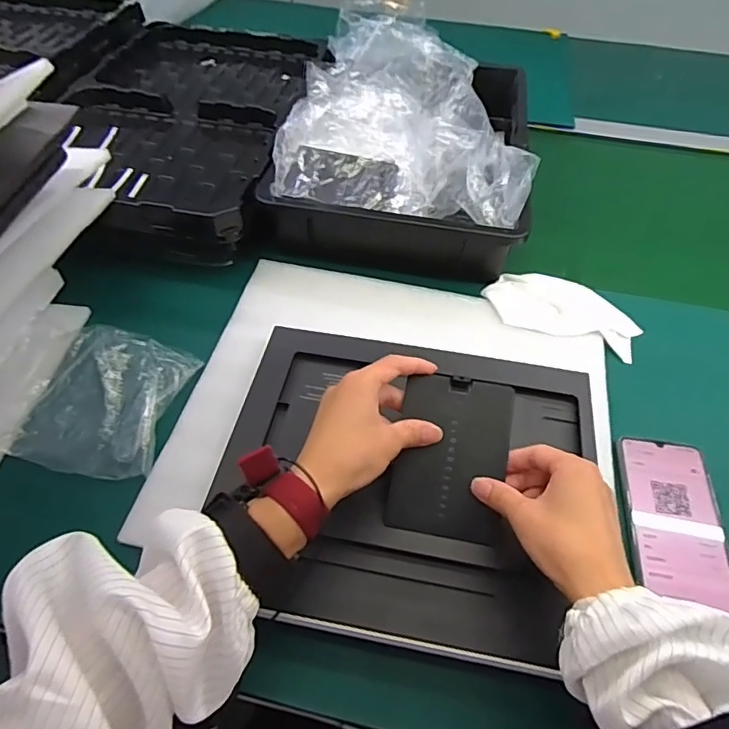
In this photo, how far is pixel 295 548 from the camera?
0.312m

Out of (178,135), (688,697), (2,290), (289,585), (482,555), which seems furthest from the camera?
(178,135)

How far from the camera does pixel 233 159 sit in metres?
0.638

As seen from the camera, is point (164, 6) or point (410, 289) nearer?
point (410, 289)

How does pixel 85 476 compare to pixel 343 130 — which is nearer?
pixel 85 476

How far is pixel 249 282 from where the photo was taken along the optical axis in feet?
1.853

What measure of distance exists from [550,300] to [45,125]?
0.497 metres

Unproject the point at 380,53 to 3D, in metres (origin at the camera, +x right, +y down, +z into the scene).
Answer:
(0.024, -0.444, 0.743)

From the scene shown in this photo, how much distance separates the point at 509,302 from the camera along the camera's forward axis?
0.553 metres

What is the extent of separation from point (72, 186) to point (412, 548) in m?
0.435

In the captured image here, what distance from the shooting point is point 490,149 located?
0.608m

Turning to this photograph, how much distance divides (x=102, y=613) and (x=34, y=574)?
0.198 ft

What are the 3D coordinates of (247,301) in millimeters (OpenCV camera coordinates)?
(-122, -65, 544)

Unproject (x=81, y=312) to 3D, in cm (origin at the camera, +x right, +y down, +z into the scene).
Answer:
(-28.9, -5.3, 53.1)

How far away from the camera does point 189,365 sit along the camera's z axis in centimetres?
49.9

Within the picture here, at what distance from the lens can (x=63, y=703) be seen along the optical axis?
0.744 ft

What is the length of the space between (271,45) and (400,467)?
758 mm

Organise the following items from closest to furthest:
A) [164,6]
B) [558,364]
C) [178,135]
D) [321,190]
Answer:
1. [558,364]
2. [321,190]
3. [178,135]
4. [164,6]

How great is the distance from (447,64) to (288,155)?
1.010ft

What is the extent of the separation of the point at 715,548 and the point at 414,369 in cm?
27.0

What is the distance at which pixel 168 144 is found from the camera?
64.8 centimetres

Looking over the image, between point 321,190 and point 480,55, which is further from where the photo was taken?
point 480,55

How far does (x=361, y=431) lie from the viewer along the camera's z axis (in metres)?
0.340
